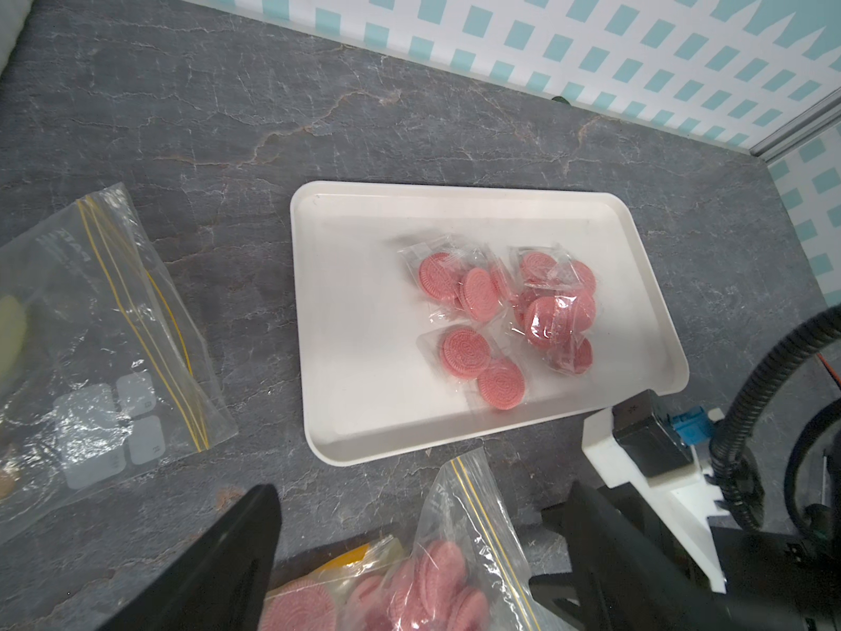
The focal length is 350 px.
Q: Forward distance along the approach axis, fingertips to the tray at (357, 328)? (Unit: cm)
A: Looks like 20.1 centimeters.
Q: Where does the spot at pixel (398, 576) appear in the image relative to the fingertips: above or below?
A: In the image, the spot at pixel (398, 576) is below the fingertips.
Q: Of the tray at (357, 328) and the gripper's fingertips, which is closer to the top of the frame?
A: The tray at (357, 328) is nearer the top of the frame than the gripper's fingertips.
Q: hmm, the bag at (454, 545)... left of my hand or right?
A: My answer: right.
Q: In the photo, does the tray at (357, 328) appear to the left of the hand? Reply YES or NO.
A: YES
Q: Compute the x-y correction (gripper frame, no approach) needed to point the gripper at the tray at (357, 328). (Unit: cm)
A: It's 5.2 centimeters to the left and 6.5 centimeters down.
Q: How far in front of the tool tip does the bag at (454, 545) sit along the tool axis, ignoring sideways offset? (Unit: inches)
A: I'd say 3.7 inches.
